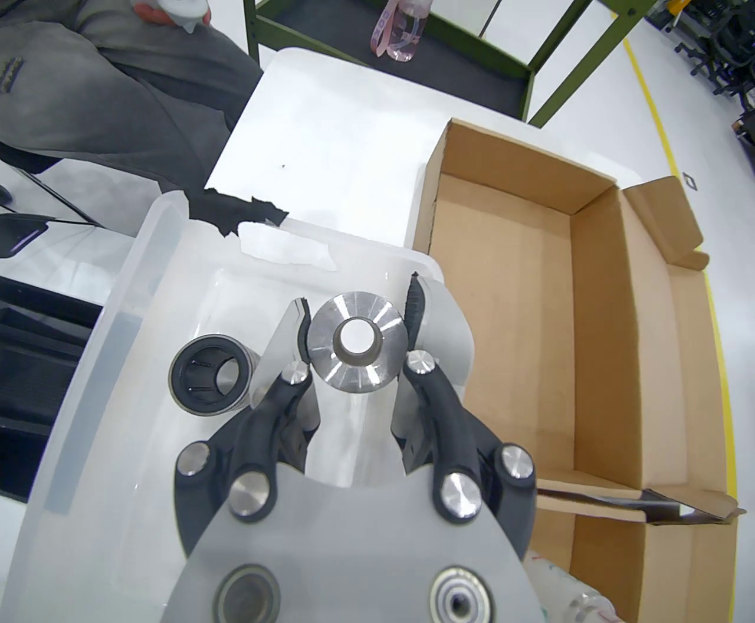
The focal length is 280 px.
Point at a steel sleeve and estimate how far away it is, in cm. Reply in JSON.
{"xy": [357, 350], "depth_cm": 10.9}
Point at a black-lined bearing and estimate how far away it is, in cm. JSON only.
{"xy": [207, 378], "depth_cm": 19.7}
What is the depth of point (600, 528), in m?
0.231
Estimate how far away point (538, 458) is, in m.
0.267
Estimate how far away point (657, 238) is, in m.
0.356
